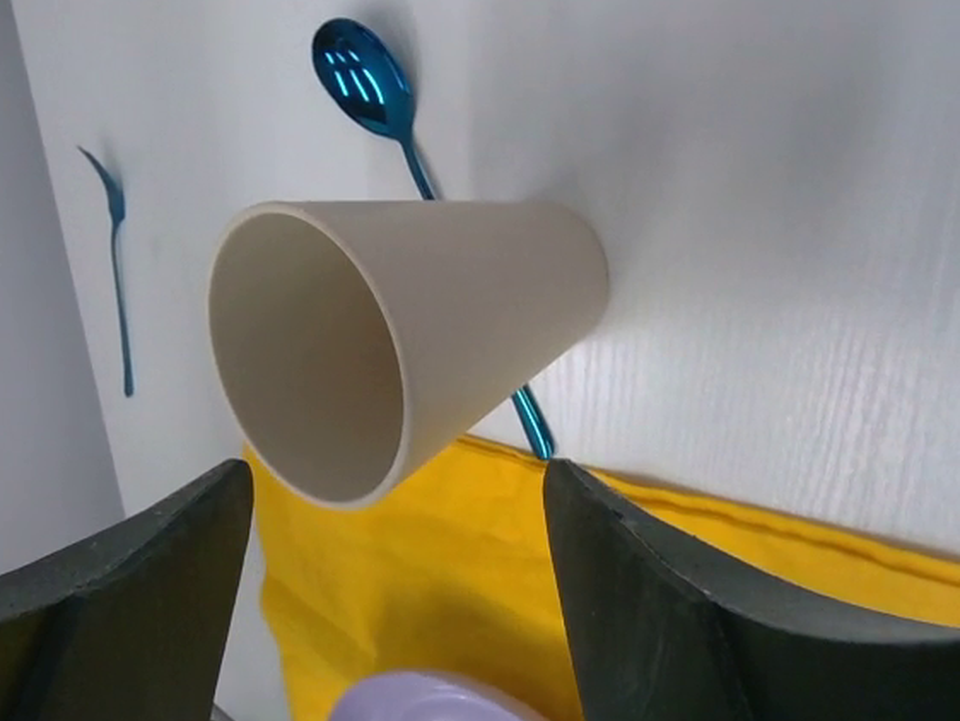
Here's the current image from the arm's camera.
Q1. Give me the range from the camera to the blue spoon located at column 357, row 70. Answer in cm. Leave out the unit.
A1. 27.0

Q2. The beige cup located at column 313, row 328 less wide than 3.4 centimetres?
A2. no

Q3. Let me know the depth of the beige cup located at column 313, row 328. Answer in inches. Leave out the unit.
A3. 8.8

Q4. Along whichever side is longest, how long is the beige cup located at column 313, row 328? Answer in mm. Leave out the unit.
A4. 113

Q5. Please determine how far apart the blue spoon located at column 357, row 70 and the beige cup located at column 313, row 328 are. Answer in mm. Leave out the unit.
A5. 118

